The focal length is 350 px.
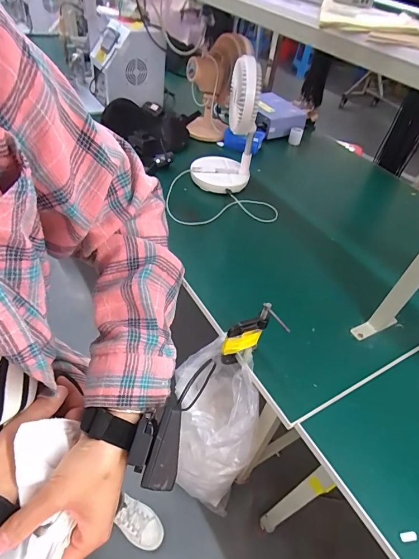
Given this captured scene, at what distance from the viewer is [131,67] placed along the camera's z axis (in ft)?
4.583

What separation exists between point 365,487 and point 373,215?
0.909m

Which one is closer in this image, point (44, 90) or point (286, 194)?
point (44, 90)

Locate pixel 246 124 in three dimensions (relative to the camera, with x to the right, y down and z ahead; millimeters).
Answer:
(107, -455, 1052)

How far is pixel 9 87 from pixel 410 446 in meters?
0.752

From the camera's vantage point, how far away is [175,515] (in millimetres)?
1111

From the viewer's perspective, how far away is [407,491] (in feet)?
1.848

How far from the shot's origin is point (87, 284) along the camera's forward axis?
1.730 metres

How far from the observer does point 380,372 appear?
28.84 inches

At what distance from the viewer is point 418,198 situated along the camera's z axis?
1.191 metres

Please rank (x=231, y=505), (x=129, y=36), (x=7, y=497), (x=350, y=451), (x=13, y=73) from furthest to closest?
(x=129, y=36), (x=231, y=505), (x=350, y=451), (x=7, y=497), (x=13, y=73)

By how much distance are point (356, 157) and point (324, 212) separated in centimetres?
37.3

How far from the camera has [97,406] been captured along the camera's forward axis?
290 millimetres

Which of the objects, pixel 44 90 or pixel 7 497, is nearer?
pixel 44 90

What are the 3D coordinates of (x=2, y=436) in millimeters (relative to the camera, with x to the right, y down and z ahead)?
(-174, 132, 284)

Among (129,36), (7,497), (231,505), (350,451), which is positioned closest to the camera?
(7,497)

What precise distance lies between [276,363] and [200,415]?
21.7 centimetres

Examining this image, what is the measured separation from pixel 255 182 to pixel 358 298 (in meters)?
0.556

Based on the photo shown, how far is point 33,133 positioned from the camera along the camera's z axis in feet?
0.789

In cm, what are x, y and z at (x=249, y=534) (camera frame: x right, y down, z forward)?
(13.1, 83.6, 110.9)

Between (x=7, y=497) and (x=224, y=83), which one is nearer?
(x=7, y=497)

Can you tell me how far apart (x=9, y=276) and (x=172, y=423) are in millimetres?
169

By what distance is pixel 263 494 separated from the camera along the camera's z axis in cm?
120.7
